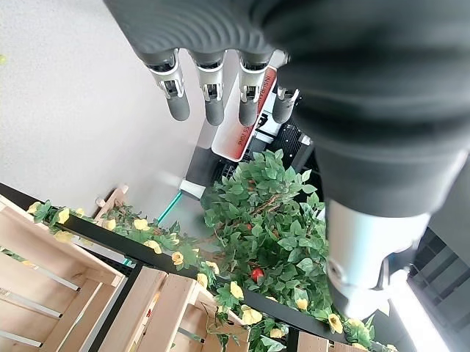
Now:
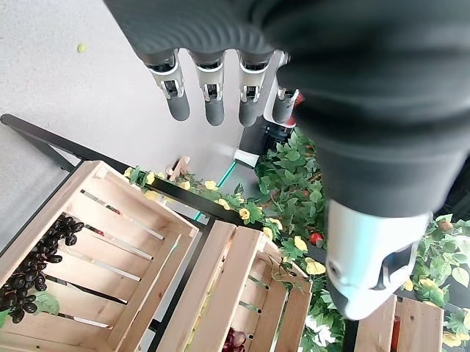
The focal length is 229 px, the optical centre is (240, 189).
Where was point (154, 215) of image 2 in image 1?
[68, 260]
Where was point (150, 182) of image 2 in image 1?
[62, 220]
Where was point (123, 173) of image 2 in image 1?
[26, 209]
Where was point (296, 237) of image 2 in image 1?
[232, 283]
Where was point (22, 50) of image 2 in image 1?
out of view
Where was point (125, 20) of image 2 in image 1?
on the gripper
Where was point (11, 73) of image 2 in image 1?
out of view
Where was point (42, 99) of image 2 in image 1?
out of view
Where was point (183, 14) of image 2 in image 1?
on the gripper
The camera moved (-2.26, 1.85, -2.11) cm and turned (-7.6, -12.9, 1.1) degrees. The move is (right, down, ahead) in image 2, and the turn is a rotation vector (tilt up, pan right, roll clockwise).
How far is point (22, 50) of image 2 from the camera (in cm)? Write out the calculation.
Match in image 1: out of view, so can't triangulate
Depth by eye ~ 59.9 cm
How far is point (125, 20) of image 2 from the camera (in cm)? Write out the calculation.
Match in image 1: it moves with the camera, so can't triangulate
Depth by eye ~ 7.2 cm
